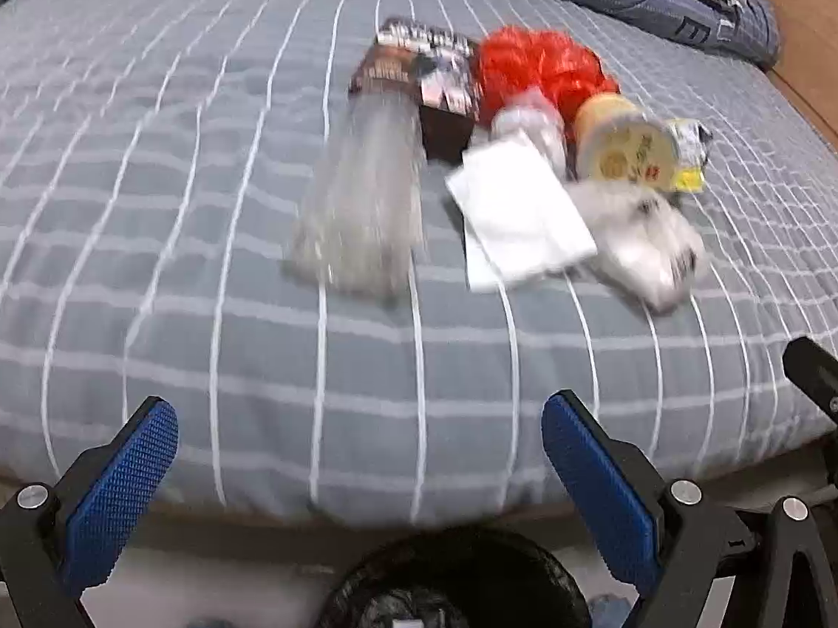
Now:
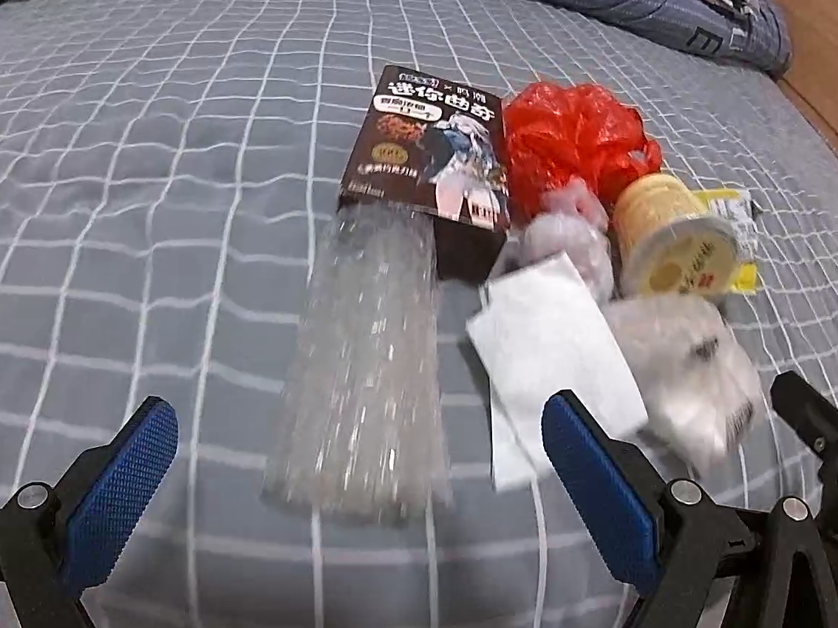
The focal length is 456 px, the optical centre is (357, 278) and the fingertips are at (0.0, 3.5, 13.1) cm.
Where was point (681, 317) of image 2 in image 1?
[629, 194]
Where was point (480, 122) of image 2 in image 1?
[461, 55]
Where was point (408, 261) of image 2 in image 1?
[398, 125]
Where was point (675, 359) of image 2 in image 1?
[621, 215]
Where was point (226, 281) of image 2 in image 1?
[260, 147]
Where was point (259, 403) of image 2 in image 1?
[279, 218]
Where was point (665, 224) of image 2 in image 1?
[608, 120]
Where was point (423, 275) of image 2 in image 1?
[409, 135]
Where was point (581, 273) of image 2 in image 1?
[536, 147]
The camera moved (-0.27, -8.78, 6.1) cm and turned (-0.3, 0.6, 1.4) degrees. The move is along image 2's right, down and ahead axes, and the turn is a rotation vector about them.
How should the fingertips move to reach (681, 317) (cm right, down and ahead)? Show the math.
Match in image 1: (629, 194)
Lens distortion: too large to triangulate
Depth ≈ 21.5 cm
Right of the camera ≈ 18.9 cm
Down from the camera ≈ 2.2 cm
Offset = (right, down, depth) - fingertips = (18.9, 2.2, 21.5) - (0.0, 3.5, 13.1) = (18.9, -1.3, 8.4) cm
Between the fingers? no
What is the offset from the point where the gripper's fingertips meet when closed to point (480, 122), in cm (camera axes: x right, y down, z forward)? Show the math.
Match in image 1: (461, 55)
Lens distortion: too large to triangulate
Depth ≈ 27.8 cm
Right of the camera ≈ 8.1 cm
Down from the camera ≈ -10.2 cm
Offset = (right, down, depth) - fingertips = (8.1, -10.2, 27.8) - (0.0, 3.5, 13.1) = (8.1, -13.7, 14.7) cm
Between the fingers? no
